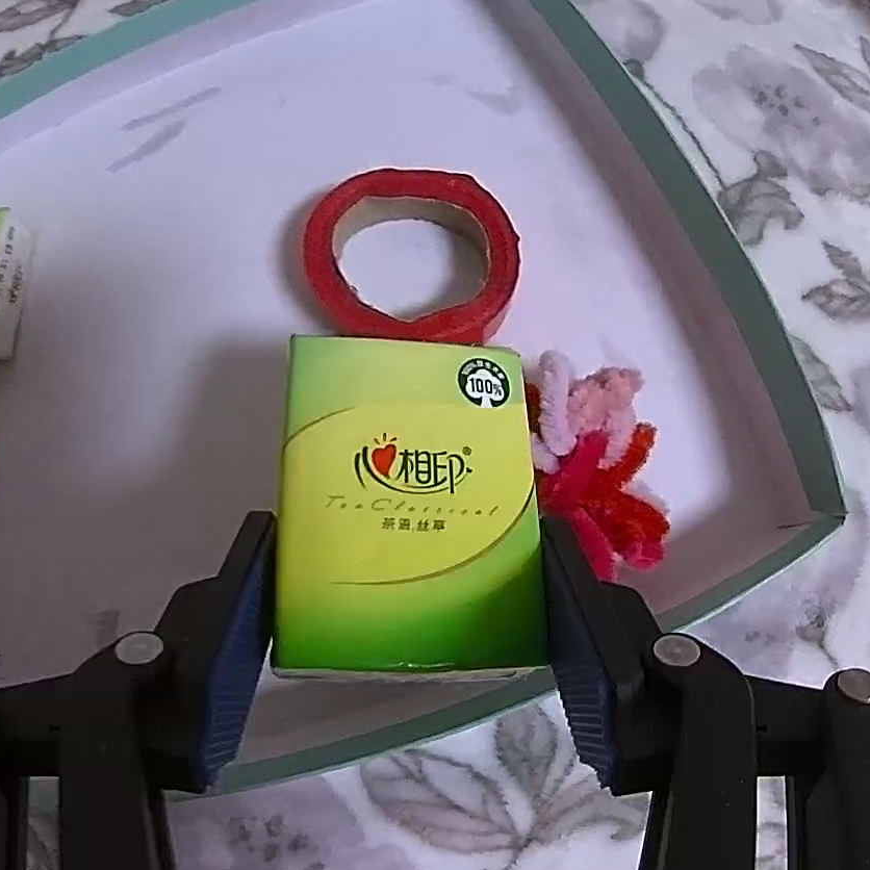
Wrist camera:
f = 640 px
In terms of distance to the camera, which is greater: the green tissue pack or the pink-red pipe-cleaner flower?
A. the green tissue pack B. the pink-red pipe-cleaner flower

B

Width across the green tissue pack, please.
A. 6.6 cm B. 4.4 cm

B

Say how far the pink-red pipe-cleaner flower located at (596, 458) is from the green tissue pack located at (410, 500).
A. 2.7 cm B. 5.5 cm C. 1.3 cm

B

